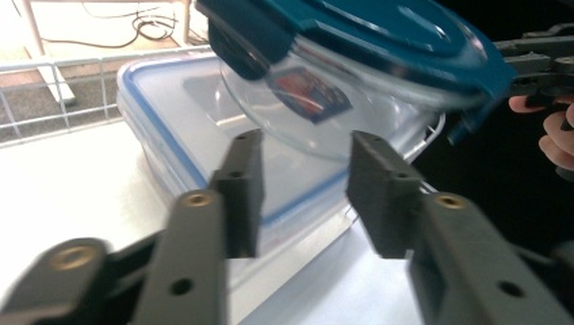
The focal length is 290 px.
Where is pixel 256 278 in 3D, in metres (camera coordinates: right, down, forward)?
(-0.039, 0.146, 0.370)

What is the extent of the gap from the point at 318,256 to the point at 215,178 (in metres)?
0.380

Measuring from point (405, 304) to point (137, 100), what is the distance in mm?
444

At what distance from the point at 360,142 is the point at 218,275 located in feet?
0.231

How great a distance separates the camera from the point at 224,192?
0.264ft

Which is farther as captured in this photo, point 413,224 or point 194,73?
point 194,73

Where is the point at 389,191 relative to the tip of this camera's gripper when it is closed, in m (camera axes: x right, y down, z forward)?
(0.019, 0.006, -0.029)

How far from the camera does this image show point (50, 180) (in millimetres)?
373

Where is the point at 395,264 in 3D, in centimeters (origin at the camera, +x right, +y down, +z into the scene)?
(17.5, 16.4, 47.0)

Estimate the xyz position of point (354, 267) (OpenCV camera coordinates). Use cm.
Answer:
(10.0, 15.7, 44.1)

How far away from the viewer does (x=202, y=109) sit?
6.46 inches

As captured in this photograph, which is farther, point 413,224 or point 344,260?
point 344,260

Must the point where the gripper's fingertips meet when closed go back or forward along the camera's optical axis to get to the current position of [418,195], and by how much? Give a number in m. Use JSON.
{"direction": "back", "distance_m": 0.030}

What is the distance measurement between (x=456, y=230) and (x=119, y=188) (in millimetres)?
426

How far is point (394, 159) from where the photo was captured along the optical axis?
9.1 cm

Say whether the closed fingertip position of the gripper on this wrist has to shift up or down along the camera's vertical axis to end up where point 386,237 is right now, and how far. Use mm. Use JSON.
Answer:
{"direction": "down", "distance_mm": 20}

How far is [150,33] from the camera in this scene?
6.246ft

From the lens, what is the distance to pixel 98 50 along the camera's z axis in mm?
1593

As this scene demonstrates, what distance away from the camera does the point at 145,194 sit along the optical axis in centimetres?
40.4

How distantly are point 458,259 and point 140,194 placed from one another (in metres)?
0.418

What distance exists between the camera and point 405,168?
0.281 feet

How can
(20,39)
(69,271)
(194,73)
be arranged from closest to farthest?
1. (69,271)
2. (194,73)
3. (20,39)

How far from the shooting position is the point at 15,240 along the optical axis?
31.7 centimetres

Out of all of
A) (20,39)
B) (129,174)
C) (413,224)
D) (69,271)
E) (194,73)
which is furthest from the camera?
(20,39)

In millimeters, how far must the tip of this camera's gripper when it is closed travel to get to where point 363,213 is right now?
25

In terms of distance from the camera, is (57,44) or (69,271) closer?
(69,271)

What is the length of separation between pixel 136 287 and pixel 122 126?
0.478m
